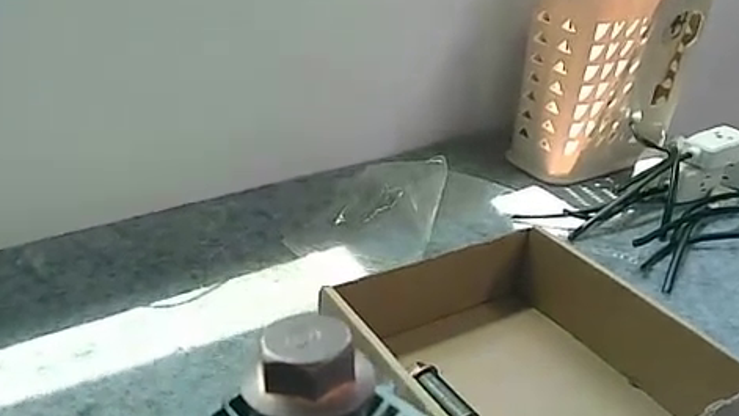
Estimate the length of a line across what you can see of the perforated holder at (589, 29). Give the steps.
True size ≈ 8.7 cm
Edges: (527, 64), (634, 85)
Size in the image = √((634 − 527)² + (85 − 64)²) = 109 px
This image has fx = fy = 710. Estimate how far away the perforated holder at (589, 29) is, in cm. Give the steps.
Distance = focal length × true size / size in the image = 710 × 8.7 / 109 = 56.7 cm
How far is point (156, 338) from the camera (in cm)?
40.5
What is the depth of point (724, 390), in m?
0.338
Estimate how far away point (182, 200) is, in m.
0.534
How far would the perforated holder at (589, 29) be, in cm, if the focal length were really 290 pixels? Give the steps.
Distance = focal length × true size / size in the image = 290 × 8.7 / 109 = 23.1 cm
